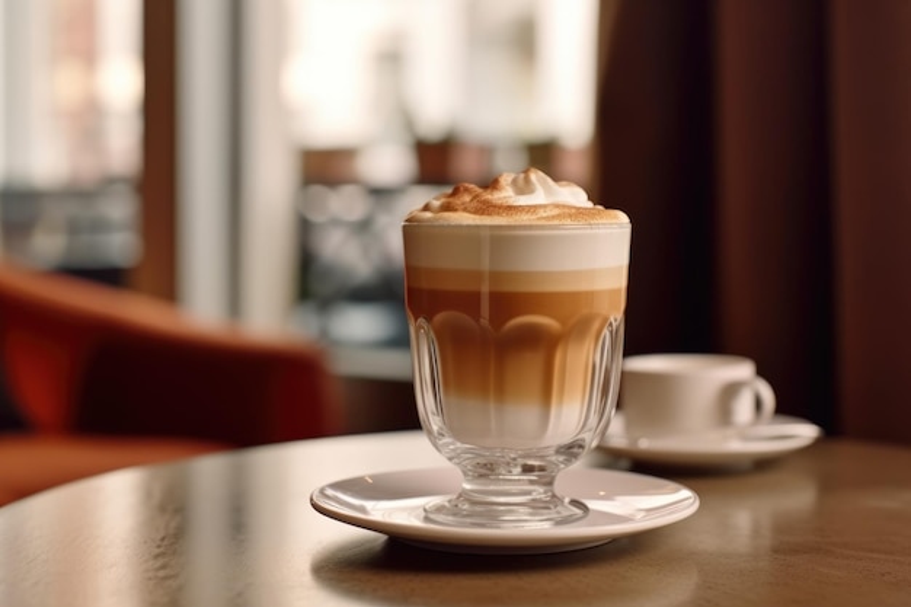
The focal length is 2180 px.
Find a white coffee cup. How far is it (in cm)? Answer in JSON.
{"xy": [691, 393], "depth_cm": 109.2}
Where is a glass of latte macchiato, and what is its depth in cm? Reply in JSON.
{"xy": [514, 338], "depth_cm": 85.7}
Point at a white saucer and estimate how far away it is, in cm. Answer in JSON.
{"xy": [581, 483], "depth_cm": 93.5}
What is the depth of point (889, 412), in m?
1.362
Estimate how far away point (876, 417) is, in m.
1.369
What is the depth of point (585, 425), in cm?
87.6
